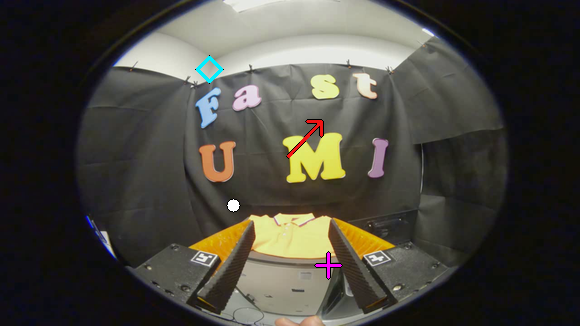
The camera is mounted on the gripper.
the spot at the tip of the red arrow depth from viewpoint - 0.827 m
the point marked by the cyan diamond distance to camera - 0.928 m
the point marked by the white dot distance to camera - 0.908 m
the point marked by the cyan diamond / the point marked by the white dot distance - 1.484 m
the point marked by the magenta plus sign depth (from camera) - 0.261 m
